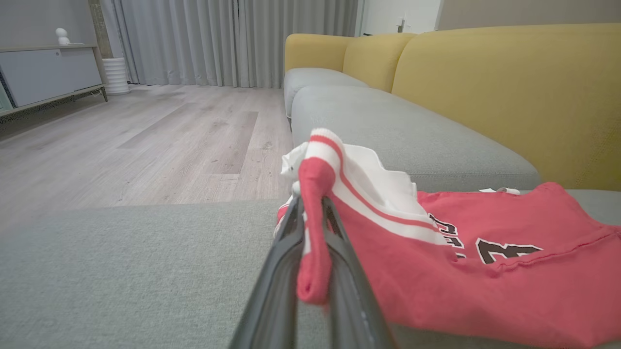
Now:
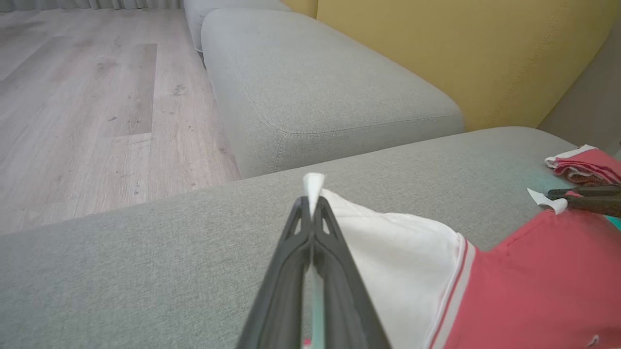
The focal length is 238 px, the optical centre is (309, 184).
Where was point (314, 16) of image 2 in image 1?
[389, 91]
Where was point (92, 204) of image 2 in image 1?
hidden
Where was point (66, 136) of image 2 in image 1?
[179, 169]
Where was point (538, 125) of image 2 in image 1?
out of view
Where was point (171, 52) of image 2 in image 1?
[267, 118]
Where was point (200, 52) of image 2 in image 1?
[289, 118]
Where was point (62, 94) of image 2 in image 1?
[184, 140]
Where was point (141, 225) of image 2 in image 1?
[219, 210]
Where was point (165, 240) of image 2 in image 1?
[233, 220]
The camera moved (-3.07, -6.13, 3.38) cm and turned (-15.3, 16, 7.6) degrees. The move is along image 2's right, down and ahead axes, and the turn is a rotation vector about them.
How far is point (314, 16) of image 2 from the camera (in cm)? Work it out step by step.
Same point in image 1: (389, 91)
Lens distortion: small
Corrected for the turn = (389, 91) rotated by (15.3, -16, -7.6) degrees = (308, 7)
Disparity in y = 7 - 16 = -9 px, too small to triangulate
Estimated depth ≈ 130.6 cm
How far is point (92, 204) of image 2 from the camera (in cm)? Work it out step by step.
Same point in image 1: hidden, so can't triangulate
Estimated depth ≈ 64.8 cm
